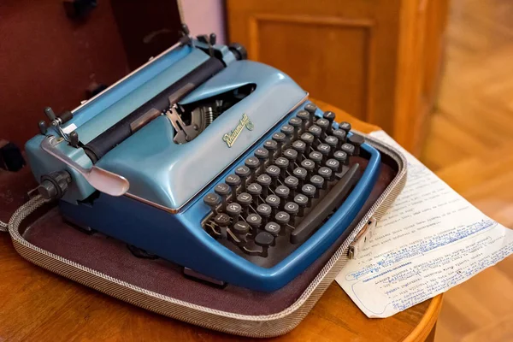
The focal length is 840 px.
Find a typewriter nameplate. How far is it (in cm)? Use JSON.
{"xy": [238, 130], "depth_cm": 87.5}
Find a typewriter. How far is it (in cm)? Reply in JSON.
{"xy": [208, 166], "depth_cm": 83.8}
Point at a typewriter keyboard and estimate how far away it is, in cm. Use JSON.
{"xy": [285, 185], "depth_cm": 85.4}
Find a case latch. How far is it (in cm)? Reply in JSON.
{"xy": [362, 238], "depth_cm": 86.1}
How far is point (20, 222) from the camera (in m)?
0.899
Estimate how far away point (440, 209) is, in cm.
94.4
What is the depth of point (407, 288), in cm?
84.5
